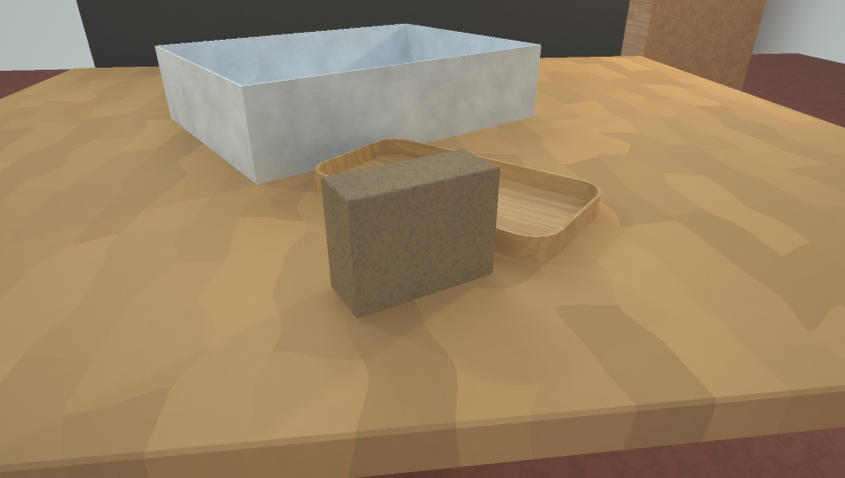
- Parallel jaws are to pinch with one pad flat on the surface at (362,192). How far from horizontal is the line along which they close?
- 88°.
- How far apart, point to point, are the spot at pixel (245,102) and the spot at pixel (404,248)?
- 9 inches.
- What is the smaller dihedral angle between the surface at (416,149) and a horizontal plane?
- 90°.
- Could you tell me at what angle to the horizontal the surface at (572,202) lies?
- 1°.
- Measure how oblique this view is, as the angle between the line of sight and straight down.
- 62°.
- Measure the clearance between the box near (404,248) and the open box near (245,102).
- 8 inches.
